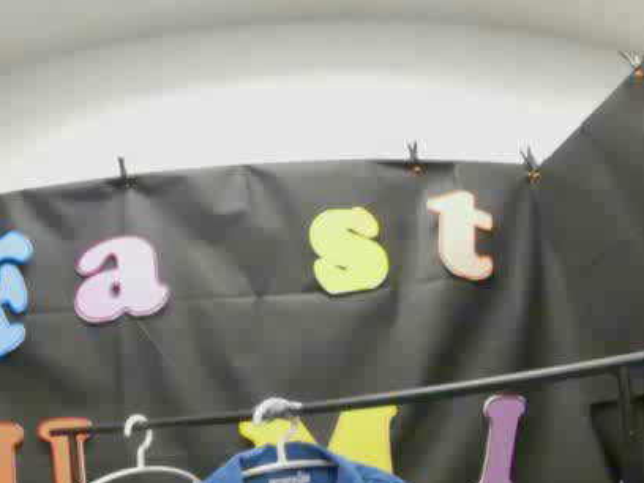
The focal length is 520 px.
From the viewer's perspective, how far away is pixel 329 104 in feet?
5.92

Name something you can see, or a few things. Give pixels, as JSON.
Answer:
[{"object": "white hanger", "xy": [283, 460]}, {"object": "black rail", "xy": [390, 393]}]

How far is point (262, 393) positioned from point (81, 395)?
38.9 centimetres

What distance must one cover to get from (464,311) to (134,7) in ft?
6.06

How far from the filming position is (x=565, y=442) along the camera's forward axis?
99.7 cm

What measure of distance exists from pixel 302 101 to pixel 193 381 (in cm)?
125.3

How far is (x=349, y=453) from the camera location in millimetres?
934

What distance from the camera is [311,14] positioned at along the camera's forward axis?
2.12m

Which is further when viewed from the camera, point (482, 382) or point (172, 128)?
point (172, 128)

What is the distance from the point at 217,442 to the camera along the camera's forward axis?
915mm

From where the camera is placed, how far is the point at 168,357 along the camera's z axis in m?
0.99

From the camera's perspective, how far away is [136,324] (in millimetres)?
1011

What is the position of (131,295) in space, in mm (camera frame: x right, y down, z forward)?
(-411, 127, 1036)

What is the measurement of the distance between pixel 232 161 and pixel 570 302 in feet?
3.04

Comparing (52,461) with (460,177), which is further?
(460,177)

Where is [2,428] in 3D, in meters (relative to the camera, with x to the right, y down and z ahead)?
(-0.673, 0.430, 0.841)

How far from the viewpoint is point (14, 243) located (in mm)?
1032

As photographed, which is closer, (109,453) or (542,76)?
(109,453)
